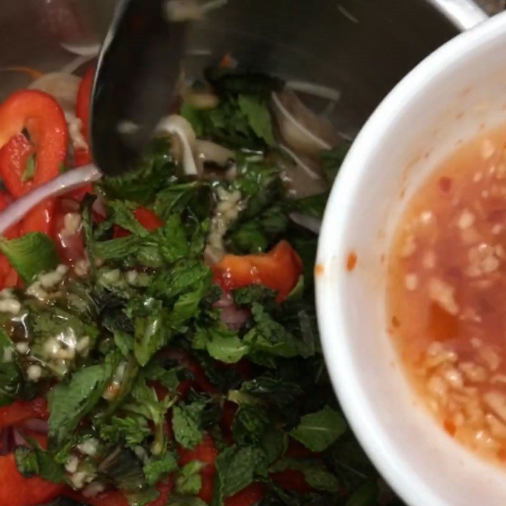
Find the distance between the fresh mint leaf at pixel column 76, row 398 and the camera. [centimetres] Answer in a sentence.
Seen from the camera, the fresh mint leaf at pixel column 76, row 398 lies at a depth of 46cm.
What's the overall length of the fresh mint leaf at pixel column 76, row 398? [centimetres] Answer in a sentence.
The object referred to as the fresh mint leaf at pixel column 76, row 398 is roughly 4cm long.
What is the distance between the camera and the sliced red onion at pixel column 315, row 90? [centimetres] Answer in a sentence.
In camera coordinates, the sliced red onion at pixel column 315, row 90 has a depth of 54cm.
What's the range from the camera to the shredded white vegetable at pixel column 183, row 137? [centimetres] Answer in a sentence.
The z-distance from the camera to the shredded white vegetable at pixel column 183, row 137 is 52cm.
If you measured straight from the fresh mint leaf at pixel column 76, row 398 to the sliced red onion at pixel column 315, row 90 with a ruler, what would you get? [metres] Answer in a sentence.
The real-world distance between the fresh mint leaf at pixel column 76, row 398 and the sliced red onion at pixel column 315, row 90 is approximately 0.18m.
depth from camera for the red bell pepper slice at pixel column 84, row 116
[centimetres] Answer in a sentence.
In camera coordinates, the red bell pepper slice at pixel column 84, row 116 has a depth of 52cm.
